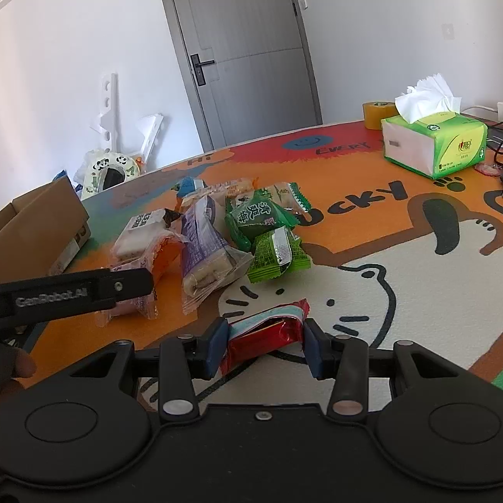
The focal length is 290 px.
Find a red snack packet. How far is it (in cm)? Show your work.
Position in the image: (265, 332)
Edge pixels: (254, 314), (270, 351)
Span in pixels = sqrt((270 - 254)**2 + (351 - 314)**2) = 40 px
True span ~ 2.0 cm
Distance from the camera = focal length * true span / span in pixels = 290 * 2.0 / 40 = 14.5 cm
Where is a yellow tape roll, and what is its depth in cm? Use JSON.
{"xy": [374, 110], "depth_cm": 49.7}
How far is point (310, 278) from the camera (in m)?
0.214
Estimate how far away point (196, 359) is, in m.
0.093
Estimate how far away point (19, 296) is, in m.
0.094
